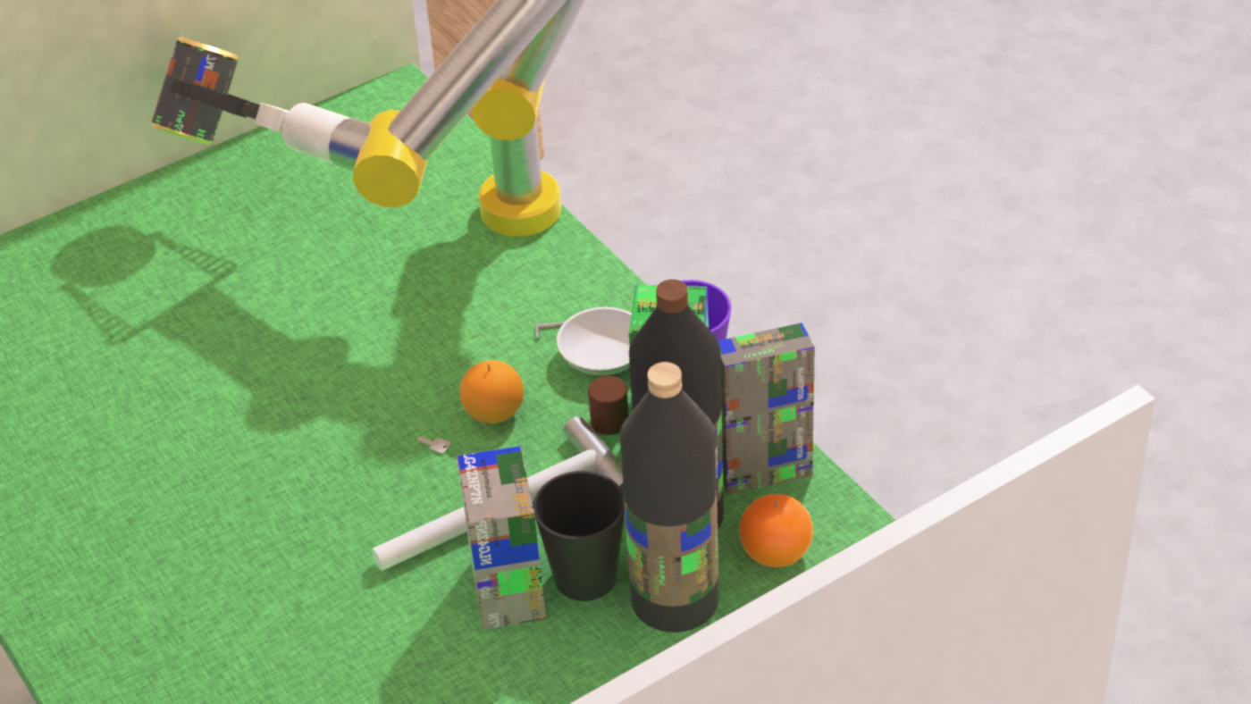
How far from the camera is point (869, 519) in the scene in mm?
2274

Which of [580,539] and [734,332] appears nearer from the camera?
[580,539]

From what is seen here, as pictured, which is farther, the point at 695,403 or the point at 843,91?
the point at 843,91

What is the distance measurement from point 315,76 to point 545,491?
2.804ft

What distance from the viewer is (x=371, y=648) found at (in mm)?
2181

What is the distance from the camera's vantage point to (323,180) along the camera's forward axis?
2.719 m

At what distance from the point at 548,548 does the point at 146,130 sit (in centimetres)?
87.6

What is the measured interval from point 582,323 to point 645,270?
1282 millimetres

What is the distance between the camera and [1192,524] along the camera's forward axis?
10.780 feet

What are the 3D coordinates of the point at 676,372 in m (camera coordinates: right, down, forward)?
(0.046, 0.019, 1.996)

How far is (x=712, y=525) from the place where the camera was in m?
2.107

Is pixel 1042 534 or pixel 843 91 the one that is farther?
pixel 843 91

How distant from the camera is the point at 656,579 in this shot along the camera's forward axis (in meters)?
2.128

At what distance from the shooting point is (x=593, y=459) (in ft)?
7.617

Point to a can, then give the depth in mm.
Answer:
[200,73], 2555 mm

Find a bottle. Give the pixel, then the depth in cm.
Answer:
[670,506], 205.2 cm

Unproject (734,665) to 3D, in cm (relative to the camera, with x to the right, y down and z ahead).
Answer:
(8.3, 23.7, 167.6)

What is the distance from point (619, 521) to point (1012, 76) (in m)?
2.194

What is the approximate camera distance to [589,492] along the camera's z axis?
2.205m
